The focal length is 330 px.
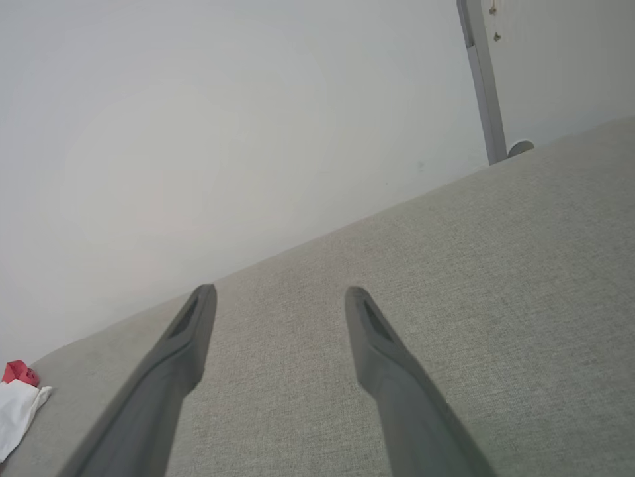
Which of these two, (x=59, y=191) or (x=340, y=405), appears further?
(x=59, y=191)

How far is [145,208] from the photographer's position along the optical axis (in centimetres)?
54.7

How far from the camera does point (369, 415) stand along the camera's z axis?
209 mm

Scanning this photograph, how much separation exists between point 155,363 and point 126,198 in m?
0.560

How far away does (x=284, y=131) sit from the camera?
0.509m

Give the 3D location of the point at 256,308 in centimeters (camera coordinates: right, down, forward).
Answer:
(-6.7, 7.6, 34.8)

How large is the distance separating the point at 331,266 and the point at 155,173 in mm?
359

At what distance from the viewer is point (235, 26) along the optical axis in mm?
432

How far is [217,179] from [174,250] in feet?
0.555

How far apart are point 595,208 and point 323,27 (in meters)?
0.377

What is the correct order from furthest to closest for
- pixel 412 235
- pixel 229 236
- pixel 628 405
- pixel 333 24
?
pixel 229 236
pixel 333 24
pixel 412 235
pixel 628 405

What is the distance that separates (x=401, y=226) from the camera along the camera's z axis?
1.189 ft

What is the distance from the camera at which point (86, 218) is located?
0.546m

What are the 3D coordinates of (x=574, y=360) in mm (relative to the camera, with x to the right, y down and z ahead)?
(140, 66, 192)

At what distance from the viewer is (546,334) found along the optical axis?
0.208 meters

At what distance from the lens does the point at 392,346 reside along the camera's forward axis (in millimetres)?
84

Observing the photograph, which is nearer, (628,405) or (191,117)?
(628,405)

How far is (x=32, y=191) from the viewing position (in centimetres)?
51.2

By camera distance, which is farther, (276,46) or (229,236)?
(229,236)

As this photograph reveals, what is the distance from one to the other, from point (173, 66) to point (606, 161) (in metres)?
0.518

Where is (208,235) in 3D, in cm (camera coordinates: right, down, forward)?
(-20.2, -0.5, 58.4)

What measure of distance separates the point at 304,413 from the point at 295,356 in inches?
1.99

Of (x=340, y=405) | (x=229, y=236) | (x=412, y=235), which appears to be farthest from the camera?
(x=229, y=236)
